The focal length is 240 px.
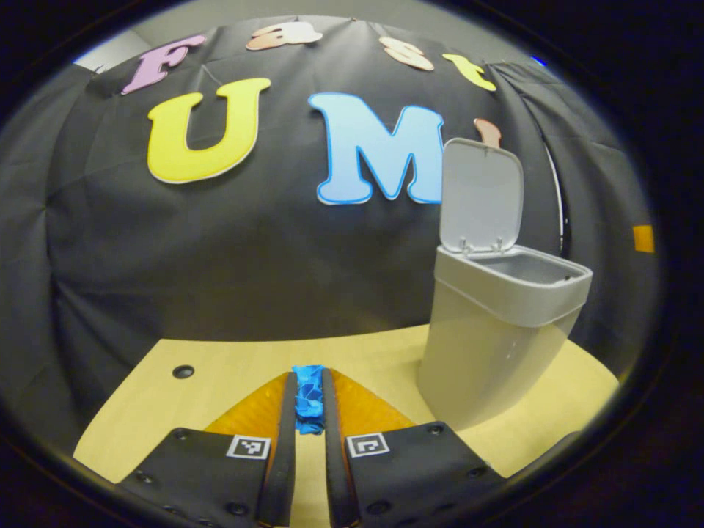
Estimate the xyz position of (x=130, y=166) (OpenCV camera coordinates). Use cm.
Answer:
(-53.8, -30.2, 34.1)

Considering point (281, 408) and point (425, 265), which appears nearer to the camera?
point (281, 408)

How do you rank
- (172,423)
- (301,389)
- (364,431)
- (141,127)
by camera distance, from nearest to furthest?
(364,431), (301,389), (172,423), (141,127)

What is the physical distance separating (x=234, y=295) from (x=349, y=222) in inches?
13.32

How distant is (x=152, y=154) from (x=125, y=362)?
0.775 metres

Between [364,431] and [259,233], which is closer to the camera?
[364,431]

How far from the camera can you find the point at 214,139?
0.403 meters

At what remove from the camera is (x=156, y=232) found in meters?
0.409

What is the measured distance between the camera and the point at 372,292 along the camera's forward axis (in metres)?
0.600

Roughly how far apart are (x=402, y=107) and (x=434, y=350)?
651 mm

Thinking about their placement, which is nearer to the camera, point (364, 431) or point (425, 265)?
point (364, 431)

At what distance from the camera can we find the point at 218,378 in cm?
39.7

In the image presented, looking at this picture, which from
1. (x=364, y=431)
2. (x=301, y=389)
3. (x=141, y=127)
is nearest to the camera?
(x=364, y=431)

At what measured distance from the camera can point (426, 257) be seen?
610mm

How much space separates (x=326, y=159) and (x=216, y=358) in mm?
605

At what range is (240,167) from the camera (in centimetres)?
43.8

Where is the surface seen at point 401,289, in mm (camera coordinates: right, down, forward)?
(135, 76, 621)

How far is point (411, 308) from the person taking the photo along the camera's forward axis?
2.143 feet

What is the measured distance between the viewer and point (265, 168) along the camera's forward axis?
454mm

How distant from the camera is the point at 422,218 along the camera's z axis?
578 millimetres

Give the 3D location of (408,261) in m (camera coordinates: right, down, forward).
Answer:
(0.149, -0.008, 0.599)

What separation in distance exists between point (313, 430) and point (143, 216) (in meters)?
0.611

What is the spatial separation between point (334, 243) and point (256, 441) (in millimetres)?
494
